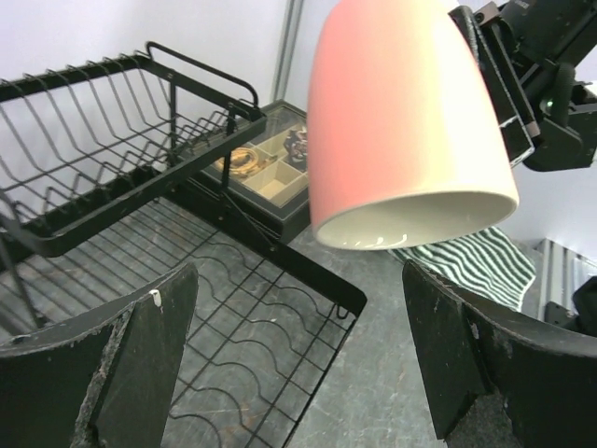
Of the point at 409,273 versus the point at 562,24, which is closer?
the point at 409,273

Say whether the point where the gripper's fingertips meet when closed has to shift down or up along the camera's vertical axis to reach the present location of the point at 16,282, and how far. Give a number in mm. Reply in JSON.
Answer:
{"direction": "down", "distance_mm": 28}

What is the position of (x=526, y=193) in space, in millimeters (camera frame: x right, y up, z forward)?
(480, 69, 780)

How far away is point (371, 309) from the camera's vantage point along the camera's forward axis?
0.563 metres

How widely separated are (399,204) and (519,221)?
773mm

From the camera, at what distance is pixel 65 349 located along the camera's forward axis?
0.223ft

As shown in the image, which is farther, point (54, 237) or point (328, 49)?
point (54, 237)

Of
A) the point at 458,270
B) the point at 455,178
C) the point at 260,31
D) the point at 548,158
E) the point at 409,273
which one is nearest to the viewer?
the point at 455,178

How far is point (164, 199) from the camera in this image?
2.017ft

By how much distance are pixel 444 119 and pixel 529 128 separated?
0.146 meters

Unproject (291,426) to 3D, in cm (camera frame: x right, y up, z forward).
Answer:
(-1.3, -22.1, 40.0)

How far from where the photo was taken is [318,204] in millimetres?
141

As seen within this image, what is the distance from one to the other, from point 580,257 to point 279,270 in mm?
679

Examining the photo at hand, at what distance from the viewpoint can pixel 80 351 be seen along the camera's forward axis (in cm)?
7.2

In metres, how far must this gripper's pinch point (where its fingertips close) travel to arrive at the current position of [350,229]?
0.040

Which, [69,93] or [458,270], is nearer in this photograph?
[69,93]

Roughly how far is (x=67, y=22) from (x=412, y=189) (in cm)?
53.0

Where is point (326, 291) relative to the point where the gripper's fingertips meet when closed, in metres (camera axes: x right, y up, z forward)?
(0.034, -0.076, 0.378)

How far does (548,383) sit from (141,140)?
0.704m

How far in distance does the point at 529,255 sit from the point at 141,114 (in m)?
0.796

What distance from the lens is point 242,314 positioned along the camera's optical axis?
0.490m

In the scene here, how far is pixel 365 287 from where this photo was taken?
0.594m

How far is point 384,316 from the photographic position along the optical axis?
0.558m

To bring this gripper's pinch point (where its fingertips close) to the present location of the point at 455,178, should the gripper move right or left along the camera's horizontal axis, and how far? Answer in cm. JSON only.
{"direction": "right", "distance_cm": 5.0}

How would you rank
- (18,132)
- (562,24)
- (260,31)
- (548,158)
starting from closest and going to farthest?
(562,24), (548,158), (18,132), (260,31)

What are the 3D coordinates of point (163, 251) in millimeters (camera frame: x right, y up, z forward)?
(-211, -39, 549)

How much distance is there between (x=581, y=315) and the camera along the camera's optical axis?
1.747 ft
